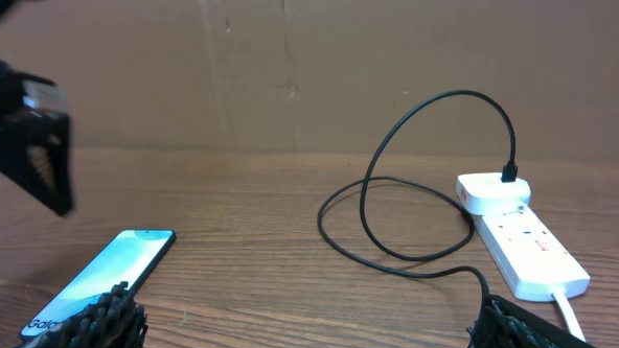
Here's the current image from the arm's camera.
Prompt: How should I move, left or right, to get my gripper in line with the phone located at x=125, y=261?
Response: Left

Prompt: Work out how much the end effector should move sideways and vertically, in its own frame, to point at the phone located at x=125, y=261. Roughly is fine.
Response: Left by 0.21 meters and down by 0.16 meters

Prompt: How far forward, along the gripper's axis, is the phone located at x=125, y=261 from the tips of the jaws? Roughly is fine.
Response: 0.23 meters

